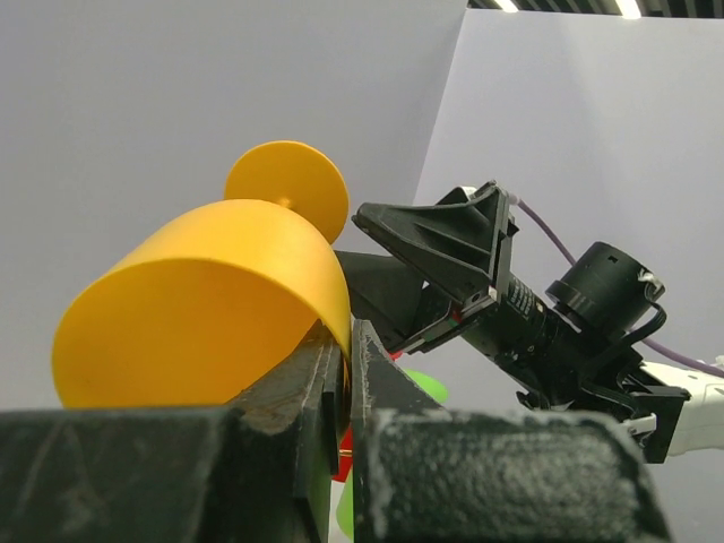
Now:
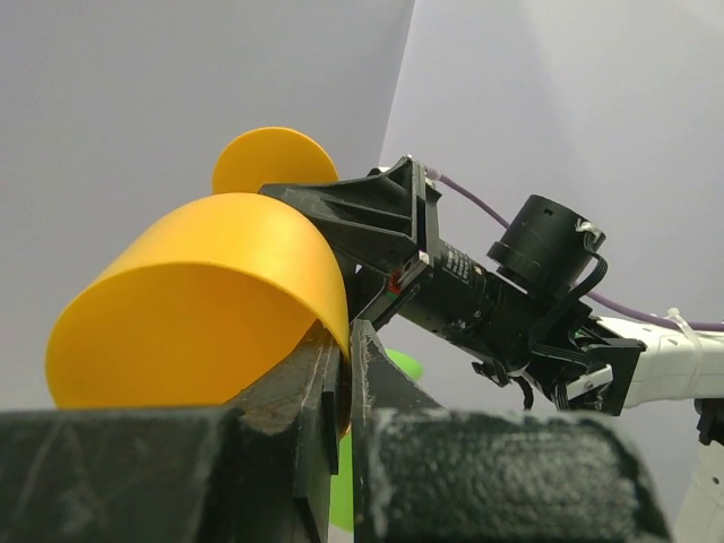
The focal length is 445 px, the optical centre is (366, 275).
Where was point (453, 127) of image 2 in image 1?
[492, 156]
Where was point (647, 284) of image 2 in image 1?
[689, 321]
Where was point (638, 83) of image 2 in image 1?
[683, 116]
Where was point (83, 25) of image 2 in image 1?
[153, 61]
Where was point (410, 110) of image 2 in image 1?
[450, 138]
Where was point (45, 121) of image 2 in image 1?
[114, 145]
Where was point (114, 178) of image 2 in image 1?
[169, 197]
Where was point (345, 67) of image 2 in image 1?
[388, 97]
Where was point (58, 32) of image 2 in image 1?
[131, 67]
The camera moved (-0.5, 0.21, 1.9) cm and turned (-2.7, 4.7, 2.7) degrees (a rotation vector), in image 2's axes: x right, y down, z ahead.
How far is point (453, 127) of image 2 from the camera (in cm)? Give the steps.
Match in image 1: (492, 156)
Lens distortion: small
Without the rotation = (492, 156) rotated by (2.7, -4.7, -2.7) degrees = (449, 131)
Disparity in x = 449 - 453 = -4 px, too small to triangulate
Estimated depth ≈ 94.9 cm
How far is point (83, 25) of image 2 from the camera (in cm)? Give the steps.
Match in image 1: (153, 61)
Lens distortion: small
Without the rotation = (153, 61) rotated by (2.7, -4.7, -2.7) degrees = (89, 36)
Disparity in y = 36 - 25 = 11 px
Pixels from centre = 36 - 275 = -239 px
Depth = (focal length * move down - pixels from centre * move ahead) / disparity = (445 * 0.21 - (-239) * 1.9) / 11 = (93.45 - (-454.1)) / 11 = 547.55 / 11 = 49.8 cm
